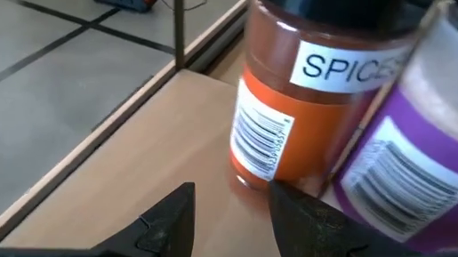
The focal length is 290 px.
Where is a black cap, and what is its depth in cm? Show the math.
Location: (372, 5)
Edges: (277, 5), (429, 5)
Span in the image = 429 - 277 = 152 px
Physical span ≈ 3.3 cm
Distance = focal length · physical span / span in the image = 290 · 3.3 / 152 = 6.3 cm
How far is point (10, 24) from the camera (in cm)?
196.8
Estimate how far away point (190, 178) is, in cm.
13.6
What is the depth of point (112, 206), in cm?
12.5
